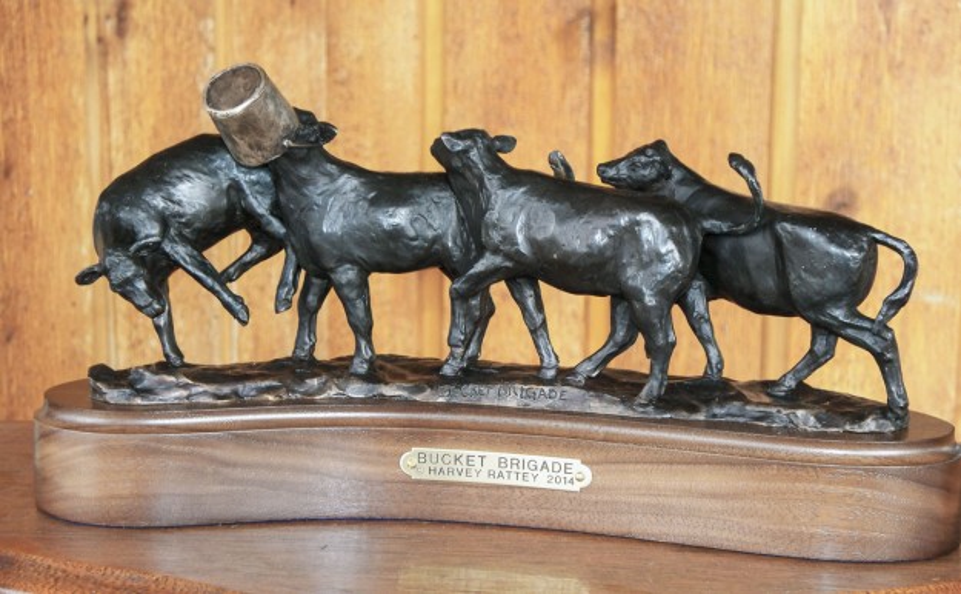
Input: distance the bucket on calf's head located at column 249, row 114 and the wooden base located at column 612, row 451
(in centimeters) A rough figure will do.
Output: It's about 20 centimeters.
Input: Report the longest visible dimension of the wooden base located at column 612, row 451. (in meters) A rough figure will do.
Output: Looks like 0.37 meters.
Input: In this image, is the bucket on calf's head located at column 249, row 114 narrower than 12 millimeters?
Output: no
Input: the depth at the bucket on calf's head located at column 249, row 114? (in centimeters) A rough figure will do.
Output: Around 95 centimeters.
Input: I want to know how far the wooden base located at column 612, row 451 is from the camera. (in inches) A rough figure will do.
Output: Estimated at 36 inches.
